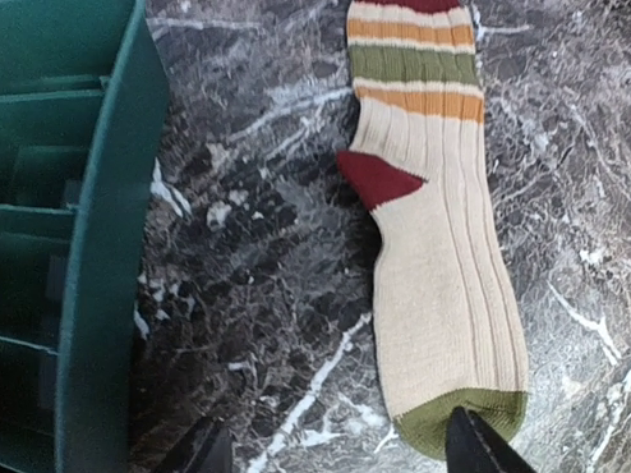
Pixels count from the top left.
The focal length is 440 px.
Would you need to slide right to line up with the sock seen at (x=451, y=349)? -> yes
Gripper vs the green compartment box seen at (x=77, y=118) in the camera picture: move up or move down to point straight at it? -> up
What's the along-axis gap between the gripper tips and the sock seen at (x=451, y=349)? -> about 10.1 centimeters
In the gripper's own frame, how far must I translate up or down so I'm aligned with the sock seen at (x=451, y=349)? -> down by 6.8 centimeters
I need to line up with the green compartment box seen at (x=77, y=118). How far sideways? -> left by 13.8 centimeters
